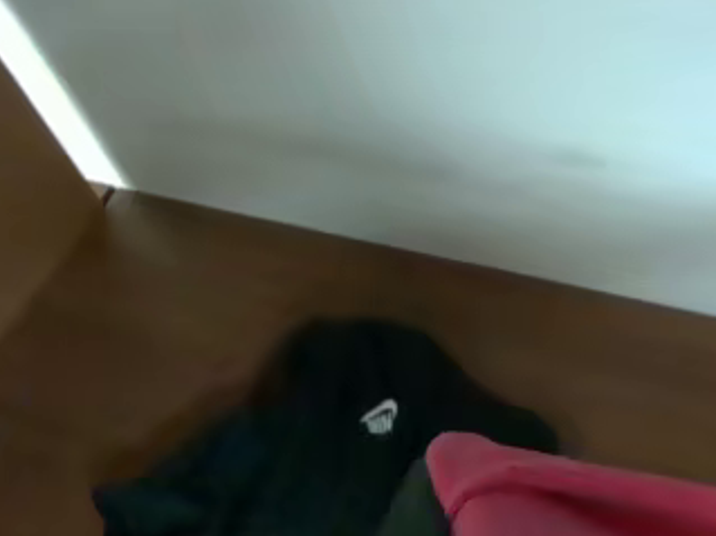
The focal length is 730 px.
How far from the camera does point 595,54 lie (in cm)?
44.4

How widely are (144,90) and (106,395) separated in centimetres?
27.7

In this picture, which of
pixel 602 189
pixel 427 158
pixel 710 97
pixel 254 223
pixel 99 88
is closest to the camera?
pixel 710 97

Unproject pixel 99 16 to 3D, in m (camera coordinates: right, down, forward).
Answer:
(-0.207, -0.205, 0.618)

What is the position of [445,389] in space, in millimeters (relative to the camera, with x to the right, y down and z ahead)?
(74, 100, 603)

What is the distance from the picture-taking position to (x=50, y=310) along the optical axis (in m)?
0.773

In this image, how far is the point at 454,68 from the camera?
19.86 inches

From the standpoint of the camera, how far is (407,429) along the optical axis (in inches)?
23.26

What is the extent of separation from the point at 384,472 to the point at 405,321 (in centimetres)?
14.8

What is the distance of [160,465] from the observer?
598 mm

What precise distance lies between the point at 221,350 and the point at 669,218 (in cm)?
41.7

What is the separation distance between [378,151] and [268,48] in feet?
0.399

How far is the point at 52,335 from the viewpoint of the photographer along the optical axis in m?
0.753

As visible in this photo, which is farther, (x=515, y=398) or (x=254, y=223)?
(x=254, y=223)

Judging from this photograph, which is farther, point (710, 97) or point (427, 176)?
point (427, 176)

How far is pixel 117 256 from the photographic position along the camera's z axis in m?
0.798

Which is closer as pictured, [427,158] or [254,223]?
[427,158]

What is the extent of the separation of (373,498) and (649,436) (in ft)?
0.738

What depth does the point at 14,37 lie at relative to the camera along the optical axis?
2.239 feet

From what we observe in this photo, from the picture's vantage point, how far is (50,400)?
71.0cm

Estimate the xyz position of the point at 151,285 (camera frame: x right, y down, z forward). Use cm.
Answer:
(-20.2, 1.7, 76.6)

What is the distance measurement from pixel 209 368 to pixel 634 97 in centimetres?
44.2

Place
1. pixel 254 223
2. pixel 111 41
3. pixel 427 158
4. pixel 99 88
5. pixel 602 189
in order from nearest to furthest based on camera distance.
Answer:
pixel 602 189
pixel 427 158
pixel 111 41
pixel 99 88
pixel 254 223
